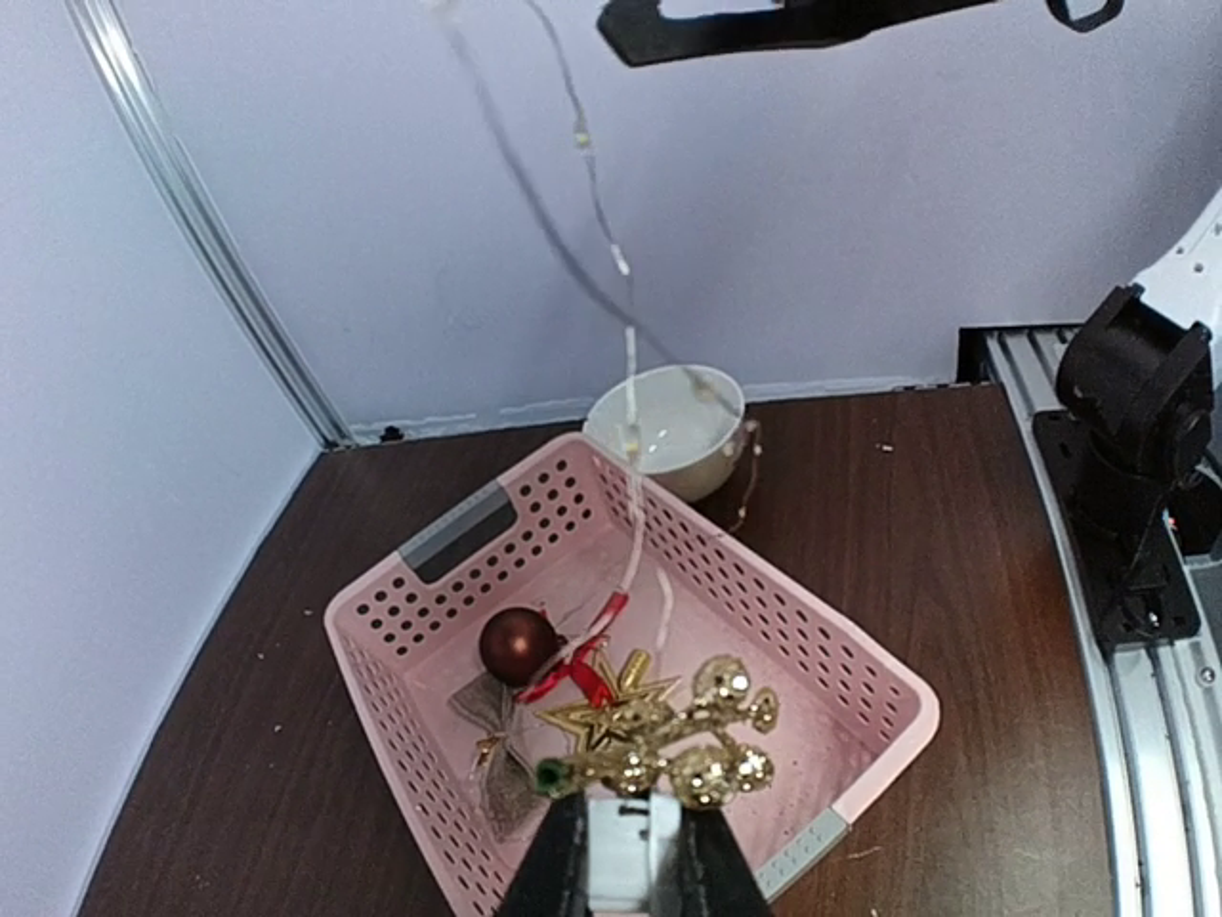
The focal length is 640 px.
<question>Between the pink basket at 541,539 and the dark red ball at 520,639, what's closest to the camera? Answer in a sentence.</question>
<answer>Of the pink basket at 541,539 and the dark red ball at 520,639, the lower depth value goes to the dark red ball.</answer>
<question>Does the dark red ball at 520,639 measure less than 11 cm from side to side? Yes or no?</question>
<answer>yes</answer>
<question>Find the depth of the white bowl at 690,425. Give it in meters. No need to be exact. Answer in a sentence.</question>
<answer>From the viewpoint of this photo, the white bowl at 690,425 is 0.49 m away.</answer>
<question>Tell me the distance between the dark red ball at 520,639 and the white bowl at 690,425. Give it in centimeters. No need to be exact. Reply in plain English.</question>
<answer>Straight-line distance, the dark red ball at 520,639 to the white bowl at 690,425: 21 cm.</answer>
